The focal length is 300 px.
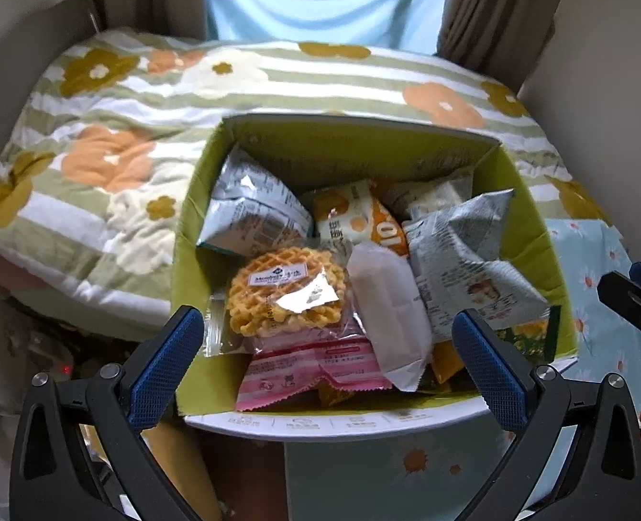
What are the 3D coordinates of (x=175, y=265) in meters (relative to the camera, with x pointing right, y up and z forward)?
(-0.095, -0.005, 0.176)

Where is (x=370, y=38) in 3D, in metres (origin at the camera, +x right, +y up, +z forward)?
(0.237, 1.056, 1.102)

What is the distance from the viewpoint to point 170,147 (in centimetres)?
61.8

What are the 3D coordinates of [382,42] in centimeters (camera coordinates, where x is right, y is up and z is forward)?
(30.3, 105.3, 112.4)

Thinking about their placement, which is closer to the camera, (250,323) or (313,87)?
(250,323)

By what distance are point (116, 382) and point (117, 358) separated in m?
0.934

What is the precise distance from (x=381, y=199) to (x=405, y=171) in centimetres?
5.0

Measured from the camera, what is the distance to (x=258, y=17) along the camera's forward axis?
0.975 metres

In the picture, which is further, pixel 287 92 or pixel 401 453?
pixel 287 92

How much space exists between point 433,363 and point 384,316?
3.38 inches

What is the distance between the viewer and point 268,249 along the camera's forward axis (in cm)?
23.8

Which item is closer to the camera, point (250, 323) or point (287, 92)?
point (250, 323)

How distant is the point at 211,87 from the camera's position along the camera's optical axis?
2.341 feet

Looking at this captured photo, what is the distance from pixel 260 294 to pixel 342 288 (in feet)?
0.181

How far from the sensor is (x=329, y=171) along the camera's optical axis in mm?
303

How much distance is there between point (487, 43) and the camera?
0.917 m

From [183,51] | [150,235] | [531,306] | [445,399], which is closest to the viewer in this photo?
[531,306]

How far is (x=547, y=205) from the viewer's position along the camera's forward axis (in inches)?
23.43

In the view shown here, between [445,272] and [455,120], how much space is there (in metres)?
0.802

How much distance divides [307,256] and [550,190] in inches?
31.72

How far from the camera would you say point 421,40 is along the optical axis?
108.2cm

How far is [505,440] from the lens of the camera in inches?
9.56

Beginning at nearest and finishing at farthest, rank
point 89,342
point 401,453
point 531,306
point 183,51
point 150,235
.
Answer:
point 531,306 < point 401,453 < point 150,235 < point 89,342 < point 183,51
